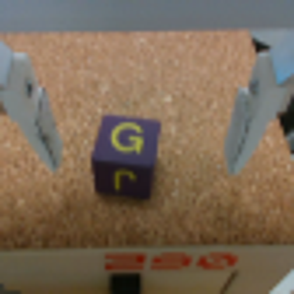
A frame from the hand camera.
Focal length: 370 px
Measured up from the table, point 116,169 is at three centimetres.
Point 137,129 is four centimetres above the table.
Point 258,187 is zero centimetres above the table.
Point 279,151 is zero centimetres above the table.
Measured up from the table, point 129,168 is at three centimetres.
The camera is twenty centimetres above the table.
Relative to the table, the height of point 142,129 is four centimetres.
